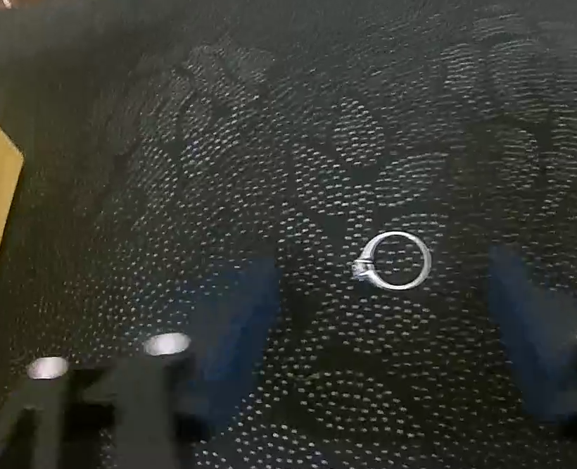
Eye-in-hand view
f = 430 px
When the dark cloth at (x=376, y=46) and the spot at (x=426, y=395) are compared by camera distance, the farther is the dark cloth at (x=376, y=46).
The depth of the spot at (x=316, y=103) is 158 millimetres.
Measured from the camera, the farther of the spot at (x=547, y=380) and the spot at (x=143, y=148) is the spot at (x=143, y=148).
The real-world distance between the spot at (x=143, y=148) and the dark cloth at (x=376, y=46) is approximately 107 millimetres.
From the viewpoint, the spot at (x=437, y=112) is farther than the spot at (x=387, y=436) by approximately 40 millimetres.
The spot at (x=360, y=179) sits 140 millimetres from the camera.
